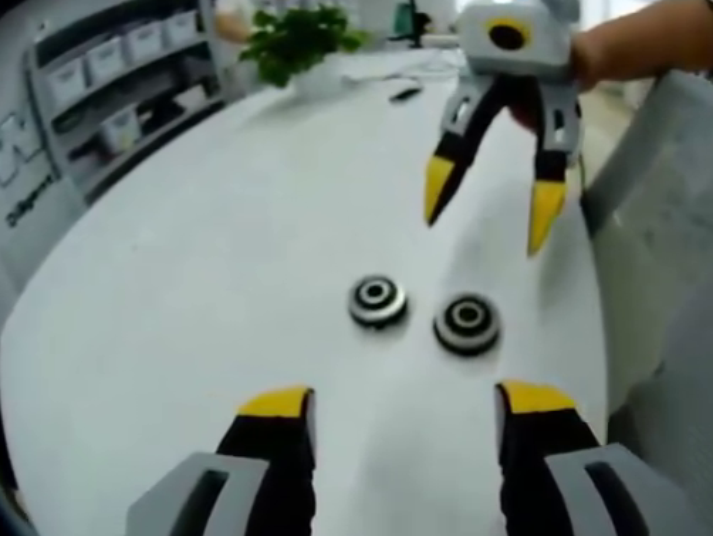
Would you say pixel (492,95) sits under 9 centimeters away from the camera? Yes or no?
No
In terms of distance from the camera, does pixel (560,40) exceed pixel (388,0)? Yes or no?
No
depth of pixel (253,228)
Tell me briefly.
The depth of pixel (253,228) is 33.6 centimeters.
